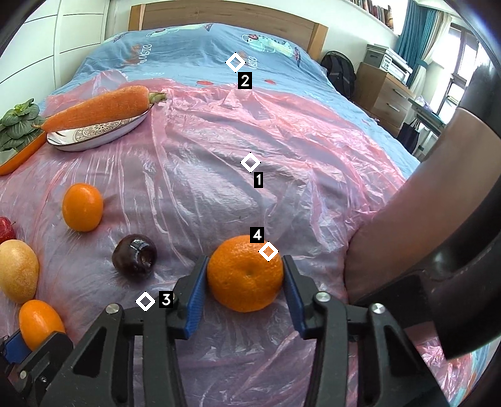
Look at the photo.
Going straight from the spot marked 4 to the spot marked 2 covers 90 cm.
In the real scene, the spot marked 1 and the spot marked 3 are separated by 14 cm, point to point.
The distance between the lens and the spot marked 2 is 68 cm.
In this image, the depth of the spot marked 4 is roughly 10 cm.
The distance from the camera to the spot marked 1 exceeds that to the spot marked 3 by 8 cm.
